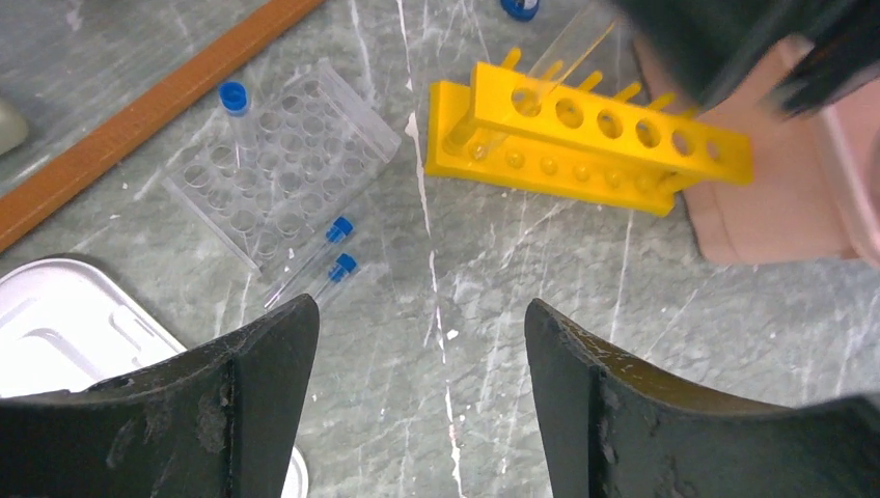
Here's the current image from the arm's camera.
Question: Along the direction of approach, how far does the yellow stand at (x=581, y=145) lie ahead of the tips?
Options: 74.3 cm | 34.4 cm | 160.8 cm | 15.9 cm
Answer: 15.9 cm

Question: For the yellow stand, what's the left/right correction for the gripper?
Options: 9.8 cm to the right | 9.8 cm to the left
Answer: 9.8 cm to the right

